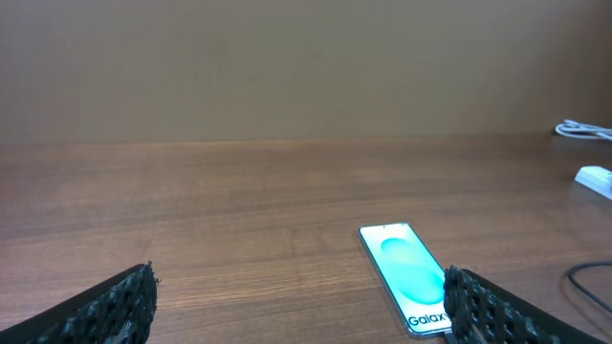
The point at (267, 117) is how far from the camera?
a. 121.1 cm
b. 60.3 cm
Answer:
b.
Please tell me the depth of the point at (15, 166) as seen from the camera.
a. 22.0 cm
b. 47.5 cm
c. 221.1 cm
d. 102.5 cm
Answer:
b.
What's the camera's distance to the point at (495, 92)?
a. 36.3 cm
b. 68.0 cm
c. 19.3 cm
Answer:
b.
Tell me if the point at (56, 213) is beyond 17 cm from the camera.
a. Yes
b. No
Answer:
a.
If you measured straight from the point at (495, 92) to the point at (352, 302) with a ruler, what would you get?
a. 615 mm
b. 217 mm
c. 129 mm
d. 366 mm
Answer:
a.
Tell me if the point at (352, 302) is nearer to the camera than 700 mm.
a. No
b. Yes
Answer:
b.
